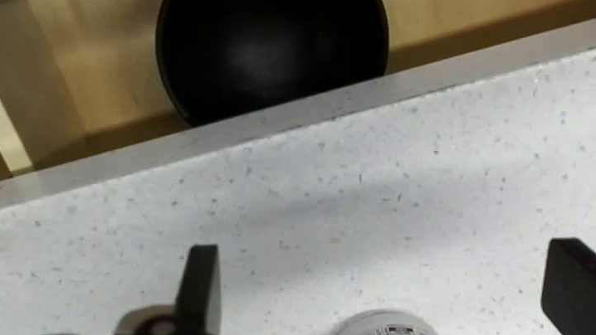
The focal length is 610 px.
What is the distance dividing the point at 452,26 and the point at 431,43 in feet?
0.051

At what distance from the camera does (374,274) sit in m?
0.274

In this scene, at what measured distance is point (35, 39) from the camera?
1.144 feet

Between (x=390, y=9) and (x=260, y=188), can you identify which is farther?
(x=390, y=9)

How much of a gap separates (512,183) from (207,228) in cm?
13.0

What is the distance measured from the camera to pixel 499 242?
0.894 ft

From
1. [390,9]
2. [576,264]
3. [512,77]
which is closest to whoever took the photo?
[576,264]

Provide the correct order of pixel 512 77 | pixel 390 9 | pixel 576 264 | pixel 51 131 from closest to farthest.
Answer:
pixel 576 264 < pixel 512 77 < pixel 51 131 < pixel 390 9

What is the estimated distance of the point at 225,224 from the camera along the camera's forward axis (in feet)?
0.834

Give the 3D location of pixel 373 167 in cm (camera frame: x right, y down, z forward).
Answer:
(3.1, 0.0, 25.1)

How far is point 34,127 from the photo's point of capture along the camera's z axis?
0.314 m

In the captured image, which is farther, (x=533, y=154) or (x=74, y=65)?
(x=74, y=65)

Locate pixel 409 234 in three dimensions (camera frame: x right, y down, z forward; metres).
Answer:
(0.048, 0.029, 0.266)

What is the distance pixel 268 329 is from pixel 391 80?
12.6 centimetres

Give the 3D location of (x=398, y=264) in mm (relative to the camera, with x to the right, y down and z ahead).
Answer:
(44, 43, 272)

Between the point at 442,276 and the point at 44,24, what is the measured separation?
267mm

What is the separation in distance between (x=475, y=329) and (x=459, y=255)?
0.144ft

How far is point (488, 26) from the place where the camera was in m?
0.376

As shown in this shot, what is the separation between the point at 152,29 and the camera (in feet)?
1.206

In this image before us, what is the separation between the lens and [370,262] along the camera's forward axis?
10.65 inches

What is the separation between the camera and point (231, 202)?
0.821ft

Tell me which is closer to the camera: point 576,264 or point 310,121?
point 576,264

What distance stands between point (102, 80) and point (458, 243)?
236mm
